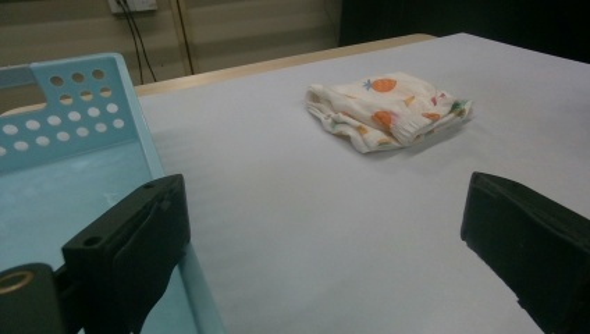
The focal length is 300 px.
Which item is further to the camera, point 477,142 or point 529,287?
point 477,142

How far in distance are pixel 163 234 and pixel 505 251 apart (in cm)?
8.9

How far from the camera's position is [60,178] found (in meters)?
0.252

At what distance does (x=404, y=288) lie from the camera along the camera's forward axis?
0.177m

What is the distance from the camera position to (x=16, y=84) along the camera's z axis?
0.772 ft

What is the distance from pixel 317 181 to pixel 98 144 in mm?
209

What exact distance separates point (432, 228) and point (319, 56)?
440mm

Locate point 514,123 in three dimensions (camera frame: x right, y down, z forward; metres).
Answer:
(0.243, -0.049, 0.333)

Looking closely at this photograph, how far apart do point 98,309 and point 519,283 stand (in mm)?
97

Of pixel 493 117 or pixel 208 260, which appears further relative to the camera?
pixel 493 117

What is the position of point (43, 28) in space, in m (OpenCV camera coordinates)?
(-0.895, -0.493, 1.066)

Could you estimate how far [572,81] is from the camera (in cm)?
42.3

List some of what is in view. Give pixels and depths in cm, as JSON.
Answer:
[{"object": "perforated basket", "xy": [63, 118], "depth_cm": 25.9}, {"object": "cloth", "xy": [390, 110], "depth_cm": 28.7}]

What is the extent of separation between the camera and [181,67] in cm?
142.2

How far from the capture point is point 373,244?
0.203m

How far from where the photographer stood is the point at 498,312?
0.166 m

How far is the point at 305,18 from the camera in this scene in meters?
1.669

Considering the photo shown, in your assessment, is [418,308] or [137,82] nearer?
[418,308]
